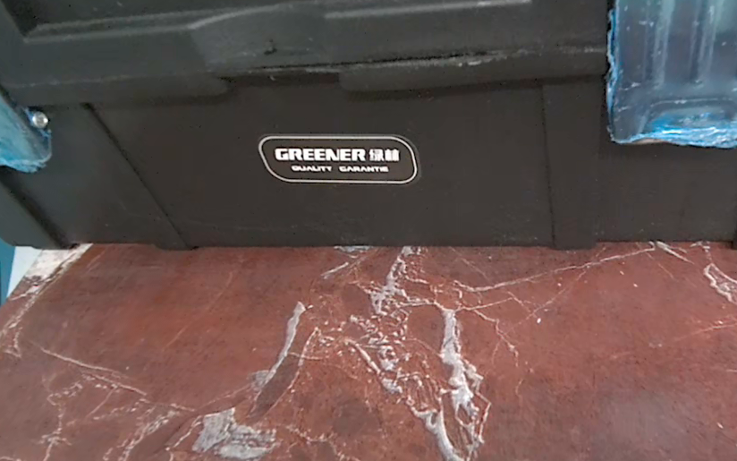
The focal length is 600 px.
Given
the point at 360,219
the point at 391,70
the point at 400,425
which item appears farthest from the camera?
the point at 360,219

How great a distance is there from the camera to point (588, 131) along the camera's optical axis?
18.7 centimetres

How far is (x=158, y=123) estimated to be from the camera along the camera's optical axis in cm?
23.4

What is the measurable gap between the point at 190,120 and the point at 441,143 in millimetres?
91

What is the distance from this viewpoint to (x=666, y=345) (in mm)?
201

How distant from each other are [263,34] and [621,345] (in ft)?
0.512

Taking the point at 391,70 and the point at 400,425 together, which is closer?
the point at 391,70

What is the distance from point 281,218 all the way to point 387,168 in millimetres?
61

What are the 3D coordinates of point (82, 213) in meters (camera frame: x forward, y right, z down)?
(0.294, -0.124, -0.007)

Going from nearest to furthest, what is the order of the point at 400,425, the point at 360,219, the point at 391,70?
the point at 391,70 < the point at 400,425 < the point at 360,219

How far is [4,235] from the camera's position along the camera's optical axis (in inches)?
12.73

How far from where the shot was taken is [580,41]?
0.160 m

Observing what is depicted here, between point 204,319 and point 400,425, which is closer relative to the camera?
point 400,425

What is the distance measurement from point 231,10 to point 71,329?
0.166m

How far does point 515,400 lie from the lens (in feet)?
0.671

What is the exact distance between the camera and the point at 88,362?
273 millimetres

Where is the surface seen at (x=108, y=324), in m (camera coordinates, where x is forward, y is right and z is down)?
(0.284, -0.109, 0.038)

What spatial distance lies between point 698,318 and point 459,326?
0.089 m

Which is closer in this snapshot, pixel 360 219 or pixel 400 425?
pixel 400 425

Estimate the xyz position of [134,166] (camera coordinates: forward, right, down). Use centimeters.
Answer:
(25.8, -9.0, -2.4)

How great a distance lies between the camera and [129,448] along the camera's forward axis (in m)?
0.238

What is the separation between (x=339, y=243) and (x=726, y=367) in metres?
0.161

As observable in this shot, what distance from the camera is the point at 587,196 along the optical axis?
212mm
